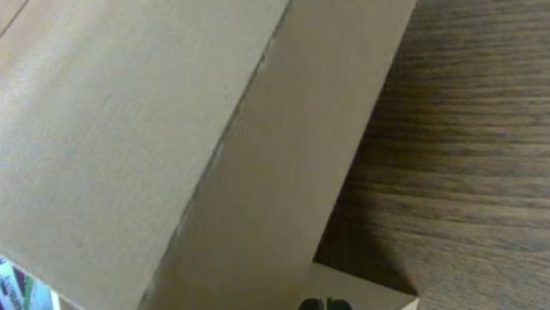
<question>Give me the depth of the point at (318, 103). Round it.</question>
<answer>0.10 meters.</answer>
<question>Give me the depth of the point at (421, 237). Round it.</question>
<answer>0.16 meters.</answer>
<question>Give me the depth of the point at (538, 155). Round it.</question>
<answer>0.13 meters.</answer>
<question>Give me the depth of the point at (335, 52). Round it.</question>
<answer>0.10 meters.</answer>
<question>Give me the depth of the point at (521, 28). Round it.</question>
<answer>0.14 meters.</answer>
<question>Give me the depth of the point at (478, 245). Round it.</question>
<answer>0.14 meters.</answer>
